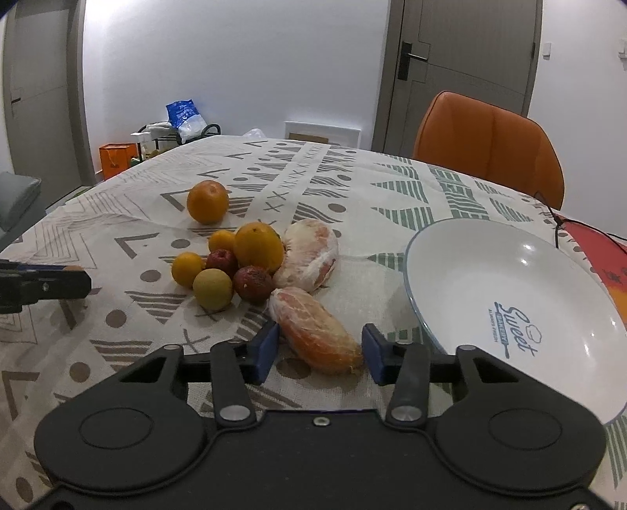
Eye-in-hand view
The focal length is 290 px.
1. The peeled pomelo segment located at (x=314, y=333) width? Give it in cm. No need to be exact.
3 cm
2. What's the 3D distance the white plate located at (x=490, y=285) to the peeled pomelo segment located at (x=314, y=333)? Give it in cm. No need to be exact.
16 cm
